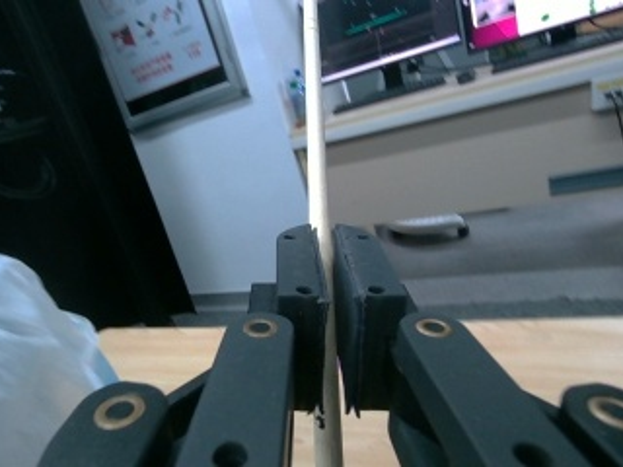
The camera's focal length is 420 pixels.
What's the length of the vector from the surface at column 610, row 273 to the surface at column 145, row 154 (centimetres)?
~183.4 centimetres

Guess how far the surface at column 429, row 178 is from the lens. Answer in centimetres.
~146.1 centimetres

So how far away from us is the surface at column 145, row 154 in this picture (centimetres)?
~182.2 centimetres

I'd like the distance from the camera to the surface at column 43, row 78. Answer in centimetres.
~142.8 centimetres

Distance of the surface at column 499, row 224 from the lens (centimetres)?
~203.4 centimetres

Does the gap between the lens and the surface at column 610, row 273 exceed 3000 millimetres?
no

